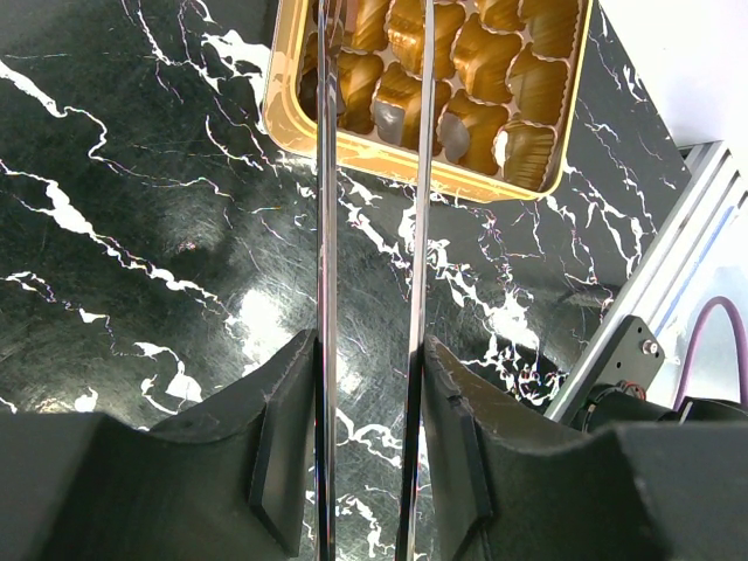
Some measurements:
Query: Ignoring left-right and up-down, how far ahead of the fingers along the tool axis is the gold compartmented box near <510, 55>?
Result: 206 millimeters along the approach axis.
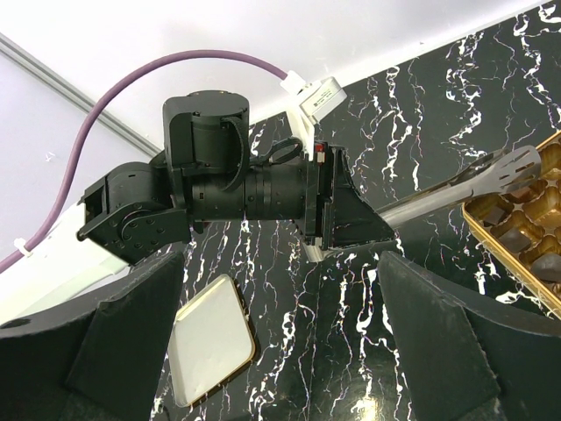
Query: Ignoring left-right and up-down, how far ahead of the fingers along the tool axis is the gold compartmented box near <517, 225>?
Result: 175 millimeters along the approach axis.
